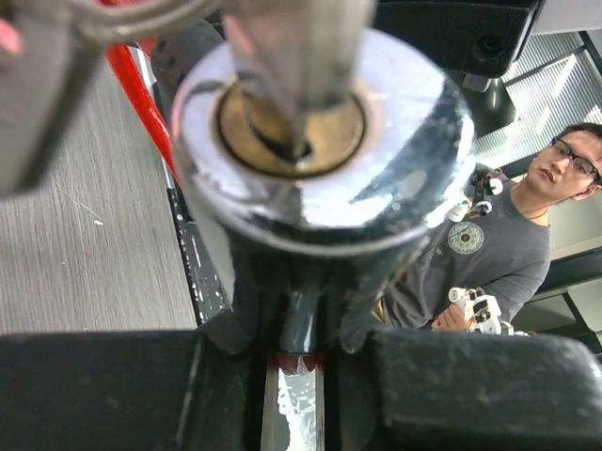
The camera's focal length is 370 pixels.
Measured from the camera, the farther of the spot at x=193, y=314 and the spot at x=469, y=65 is the spot at x=193, y=314.
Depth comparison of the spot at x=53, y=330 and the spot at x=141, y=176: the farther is the spot at x=141, y=176.
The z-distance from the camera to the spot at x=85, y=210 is 33.1 centimetres.
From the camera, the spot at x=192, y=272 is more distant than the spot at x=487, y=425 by 39.4 centimetres.
